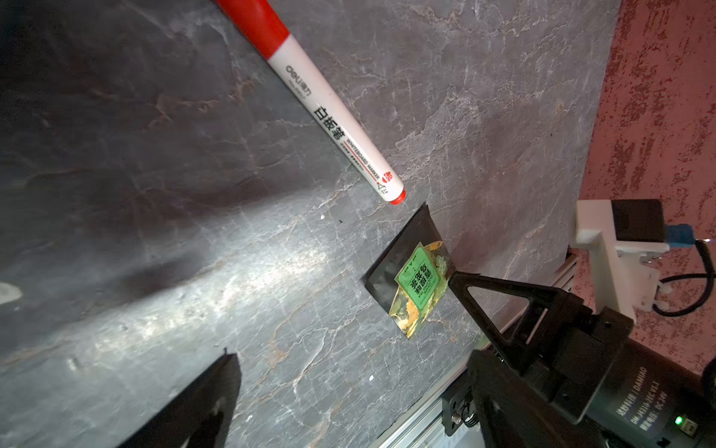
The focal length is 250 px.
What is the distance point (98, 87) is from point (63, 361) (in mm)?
102

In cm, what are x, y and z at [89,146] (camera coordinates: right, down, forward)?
(-9.7, -2.6, 9.2)

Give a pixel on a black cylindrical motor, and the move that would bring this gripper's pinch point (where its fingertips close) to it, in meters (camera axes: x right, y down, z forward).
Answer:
(635, 395), offset (0.159, 0.042, 0.047)

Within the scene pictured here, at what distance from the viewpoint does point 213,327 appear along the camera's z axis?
0.132m

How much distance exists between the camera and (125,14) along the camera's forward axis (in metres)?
0.089

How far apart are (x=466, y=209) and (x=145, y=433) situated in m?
0.248

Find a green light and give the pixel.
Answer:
(678, 419)

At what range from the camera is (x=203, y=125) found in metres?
0.109

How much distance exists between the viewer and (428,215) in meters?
0.210

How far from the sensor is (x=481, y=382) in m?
0.087

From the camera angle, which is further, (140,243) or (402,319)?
(402,319)

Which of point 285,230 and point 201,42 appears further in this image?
point 285,230

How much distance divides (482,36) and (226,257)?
0.236 m

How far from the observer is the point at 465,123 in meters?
0.210

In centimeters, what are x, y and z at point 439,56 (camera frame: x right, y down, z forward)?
(6.0, -10.9, 17.7)

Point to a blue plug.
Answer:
(680, 235)

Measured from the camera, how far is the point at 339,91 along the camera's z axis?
14.1 centimetres

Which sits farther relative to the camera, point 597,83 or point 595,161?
point 595,161

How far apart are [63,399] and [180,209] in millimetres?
86

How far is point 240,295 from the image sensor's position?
0.447 feet
